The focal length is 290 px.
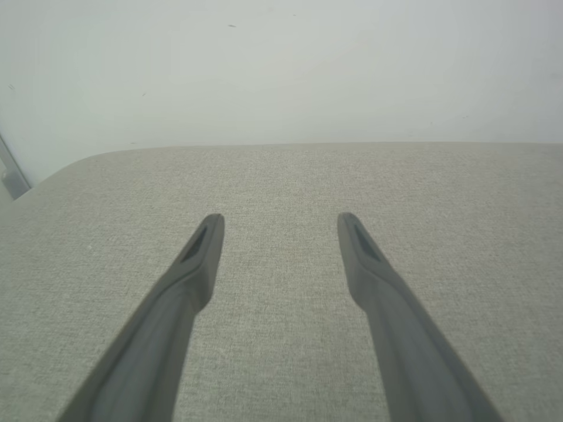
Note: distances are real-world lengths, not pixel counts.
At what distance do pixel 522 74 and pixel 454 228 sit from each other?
0.53m

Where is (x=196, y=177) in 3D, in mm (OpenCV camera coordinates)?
(-111, -43, 372)

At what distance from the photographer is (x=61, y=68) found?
597mm

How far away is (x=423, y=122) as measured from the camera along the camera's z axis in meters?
0.62

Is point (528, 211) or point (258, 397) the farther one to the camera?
point (528, 211)

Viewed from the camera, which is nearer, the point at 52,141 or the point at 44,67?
the point at 44,67

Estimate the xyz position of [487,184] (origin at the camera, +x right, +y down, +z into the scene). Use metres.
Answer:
(0.234, -0.030, 0.315)

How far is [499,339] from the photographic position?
0.18m

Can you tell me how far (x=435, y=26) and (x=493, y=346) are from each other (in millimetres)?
565

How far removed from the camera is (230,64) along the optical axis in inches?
22.55

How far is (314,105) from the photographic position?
2.006 feet

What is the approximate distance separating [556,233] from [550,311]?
96 mm

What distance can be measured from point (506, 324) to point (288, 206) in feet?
0.67

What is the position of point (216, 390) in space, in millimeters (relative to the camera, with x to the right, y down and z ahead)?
(-39, 107, 173)

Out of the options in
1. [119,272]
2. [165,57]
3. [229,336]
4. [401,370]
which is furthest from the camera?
[165,57]

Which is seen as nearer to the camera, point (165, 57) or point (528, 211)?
point (528, 211)

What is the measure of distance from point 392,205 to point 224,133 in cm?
47.8

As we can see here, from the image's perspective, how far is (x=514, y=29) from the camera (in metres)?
0.50

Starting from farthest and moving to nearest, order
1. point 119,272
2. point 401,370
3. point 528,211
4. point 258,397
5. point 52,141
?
point 52,141
point 528,211
point 119,272
point 258,397
point 401,370

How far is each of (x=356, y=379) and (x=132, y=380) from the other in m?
0.15

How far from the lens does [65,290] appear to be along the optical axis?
235 mm

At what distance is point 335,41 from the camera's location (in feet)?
1.76

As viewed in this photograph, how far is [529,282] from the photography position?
0.21m
